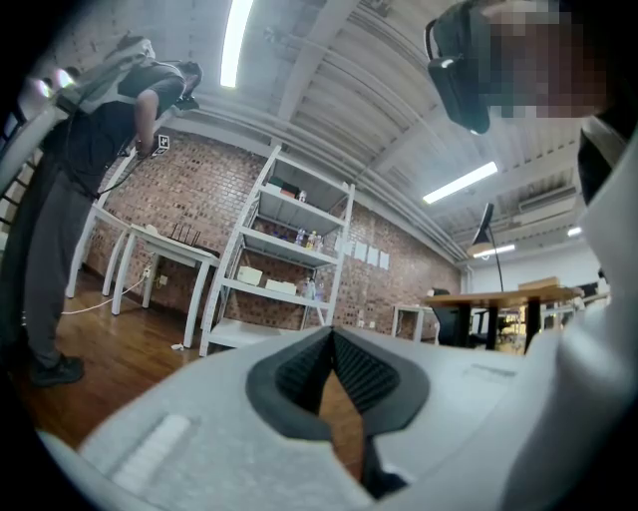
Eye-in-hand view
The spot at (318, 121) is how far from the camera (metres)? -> 1.71 meters
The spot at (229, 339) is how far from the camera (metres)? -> 0.87 meters
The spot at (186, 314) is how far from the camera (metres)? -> 1.16 meters
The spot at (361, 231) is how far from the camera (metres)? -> 2.29 meters
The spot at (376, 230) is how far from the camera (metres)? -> 2.44 meters
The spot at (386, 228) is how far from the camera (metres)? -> 2.57 meters
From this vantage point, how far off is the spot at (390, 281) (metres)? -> 2.38 meters
